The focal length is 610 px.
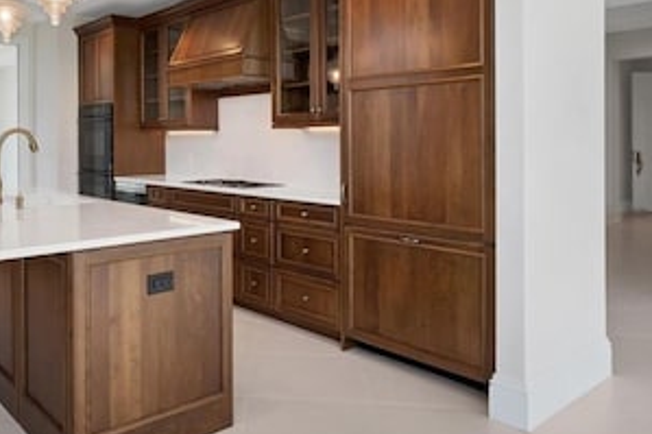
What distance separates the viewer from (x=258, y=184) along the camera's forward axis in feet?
16.8

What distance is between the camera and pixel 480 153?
3.07 meters

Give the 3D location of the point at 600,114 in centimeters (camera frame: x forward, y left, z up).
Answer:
(336, -134, 55)

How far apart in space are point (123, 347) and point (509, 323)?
1.68 m

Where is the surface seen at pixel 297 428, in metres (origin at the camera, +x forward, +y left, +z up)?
(2.82, 0.15, -0.89)

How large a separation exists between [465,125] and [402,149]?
0.38 m

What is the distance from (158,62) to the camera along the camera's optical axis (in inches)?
221

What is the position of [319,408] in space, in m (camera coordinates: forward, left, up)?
(3.03, 0.06, -0.87)

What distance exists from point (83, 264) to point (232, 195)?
2.28 meters

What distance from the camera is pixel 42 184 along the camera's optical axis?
674 cm

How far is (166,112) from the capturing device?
5523 mm

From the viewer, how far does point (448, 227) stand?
322cm

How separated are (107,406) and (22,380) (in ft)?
1.81

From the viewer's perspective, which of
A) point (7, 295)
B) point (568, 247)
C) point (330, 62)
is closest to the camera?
point (7, 295)

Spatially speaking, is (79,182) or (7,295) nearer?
(7,295)

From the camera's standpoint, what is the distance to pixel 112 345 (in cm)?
231

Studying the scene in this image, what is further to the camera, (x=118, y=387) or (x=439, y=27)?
(x=439, y=27)

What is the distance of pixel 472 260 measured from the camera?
318cm

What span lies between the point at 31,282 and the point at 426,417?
1.85 metres

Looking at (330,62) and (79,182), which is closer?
(330,62)

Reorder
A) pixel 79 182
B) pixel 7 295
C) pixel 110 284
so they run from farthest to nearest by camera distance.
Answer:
pixel 79 182
pixel 7 295
pixel 110 284

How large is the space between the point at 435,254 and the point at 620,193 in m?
8.48

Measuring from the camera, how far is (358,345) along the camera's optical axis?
3.89 metres
